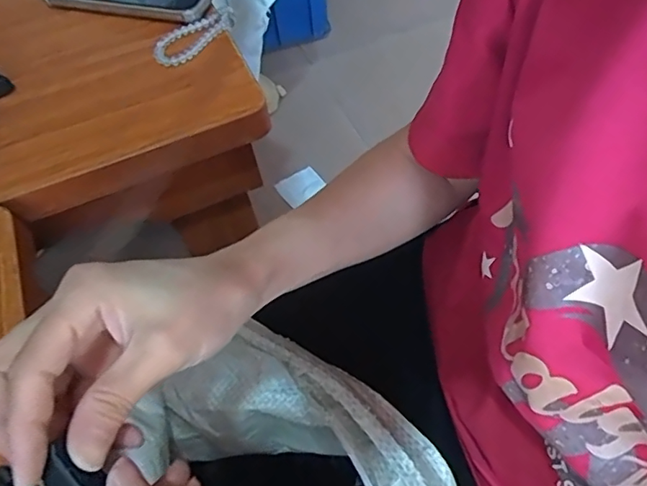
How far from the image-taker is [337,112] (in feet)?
4.50

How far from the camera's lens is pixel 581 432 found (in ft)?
0.80

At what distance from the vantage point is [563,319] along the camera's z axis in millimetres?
212

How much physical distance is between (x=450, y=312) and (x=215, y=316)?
192 mm

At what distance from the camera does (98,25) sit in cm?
51.5

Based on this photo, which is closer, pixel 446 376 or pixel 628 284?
pixel 628 284

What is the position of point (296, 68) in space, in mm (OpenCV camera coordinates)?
(-64, -439, 1309)

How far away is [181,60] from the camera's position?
472mm

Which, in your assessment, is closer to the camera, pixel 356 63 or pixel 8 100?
pixel 8 100

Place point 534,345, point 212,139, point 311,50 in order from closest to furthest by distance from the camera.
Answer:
point 534,345 < point 212,139 < point 311,50

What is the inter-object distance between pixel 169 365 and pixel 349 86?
1.24 meters

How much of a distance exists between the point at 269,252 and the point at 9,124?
0.967 ft

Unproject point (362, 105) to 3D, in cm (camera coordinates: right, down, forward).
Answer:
(10.7, -37.3, 140.1)

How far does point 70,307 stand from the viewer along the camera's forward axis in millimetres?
229

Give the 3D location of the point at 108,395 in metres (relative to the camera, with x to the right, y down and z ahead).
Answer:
(-0.087, 0.062, 0.228)

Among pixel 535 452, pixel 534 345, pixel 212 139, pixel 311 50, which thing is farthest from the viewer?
pixel 311 50

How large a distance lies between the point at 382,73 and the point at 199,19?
0.99m

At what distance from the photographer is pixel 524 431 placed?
1.008ft

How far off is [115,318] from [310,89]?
1.17m

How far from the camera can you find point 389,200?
0.34 metres

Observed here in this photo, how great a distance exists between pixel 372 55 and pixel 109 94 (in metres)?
1.06

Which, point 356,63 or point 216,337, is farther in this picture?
point 356,63

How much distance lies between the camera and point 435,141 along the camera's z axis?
0.31 m
